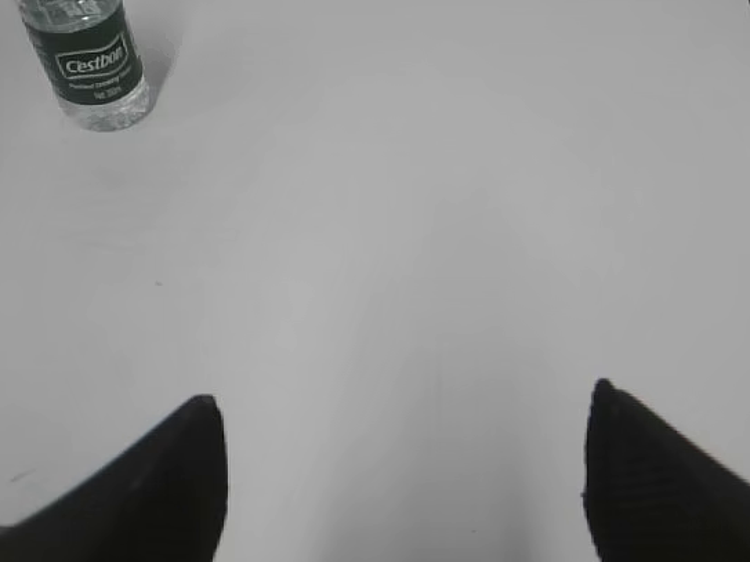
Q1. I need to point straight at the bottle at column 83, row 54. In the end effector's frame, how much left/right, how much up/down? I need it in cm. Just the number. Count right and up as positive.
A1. (-18.4, 3.6)

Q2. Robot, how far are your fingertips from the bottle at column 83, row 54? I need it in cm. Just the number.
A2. 38.0

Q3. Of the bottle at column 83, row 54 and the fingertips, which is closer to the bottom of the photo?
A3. the fingertips

